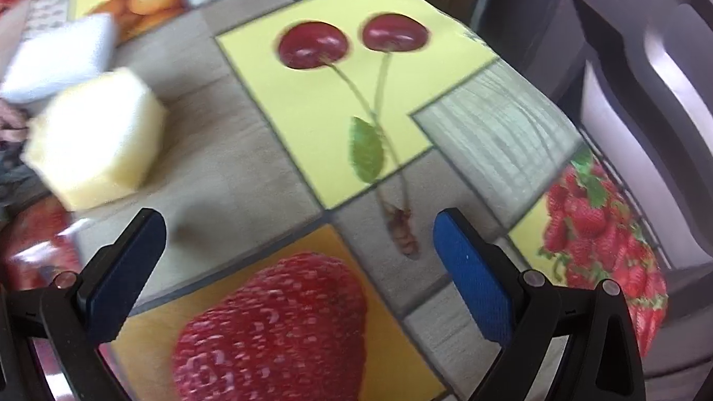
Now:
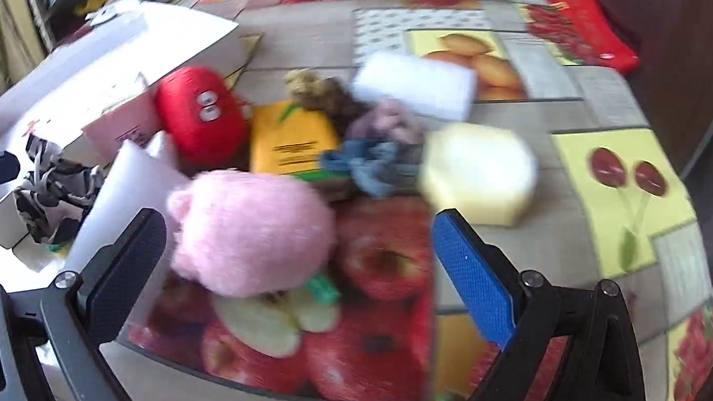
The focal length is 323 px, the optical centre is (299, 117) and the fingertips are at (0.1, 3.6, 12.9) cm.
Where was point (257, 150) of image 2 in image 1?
out of view
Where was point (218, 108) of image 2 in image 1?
out of view
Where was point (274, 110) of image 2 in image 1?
out of view
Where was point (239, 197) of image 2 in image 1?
out of view
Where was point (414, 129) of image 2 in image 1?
[16, 125]
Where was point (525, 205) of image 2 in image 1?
[142, 158]
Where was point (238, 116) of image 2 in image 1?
out of view
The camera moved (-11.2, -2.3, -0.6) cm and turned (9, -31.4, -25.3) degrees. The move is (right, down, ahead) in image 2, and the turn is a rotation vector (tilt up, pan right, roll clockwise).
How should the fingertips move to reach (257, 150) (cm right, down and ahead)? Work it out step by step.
Match in image 1: out of view, so can't triangulate
Depth: about 17.2 cm
Right of the camera = (x - centre x) * depth / focal length = (257 - 299) * 17.2 / 323 = -2.2 cm
Down from the camera = (y - centre y) * depth / focal length = (150 - 117) * 17.2 / 323 = 1.8 cm
Offset = (right, down, depth) - fingertips = (-2.2, 1.8, 17.2) - (0.1, 3.6, 12.9) = (-2.3, -1.8, 4.3) cm
If I closed now, would that point be between the fingertips? no
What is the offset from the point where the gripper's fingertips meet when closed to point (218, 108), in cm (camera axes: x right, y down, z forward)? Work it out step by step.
Match in image 1: out of view, so can't triangulate
Depth: about 17.3 cm
Right of the camera = (x - centre x) * depth / focal length = (218 - 299) * 17.3 / 323 = -4.3 cm
Down from the camera = (y - centre y) * depth / focal length = (108 - 117) * 17.3 / 323 = -0.5 cm
Offset = (right, down, depth) - fingertips = (-4.3, -0.5, 17.3) - (0.1, 3.6, 12.9) = (-4.4, -4.1, 4.4) cm
If I closed now, would that point be between the fingertips? no
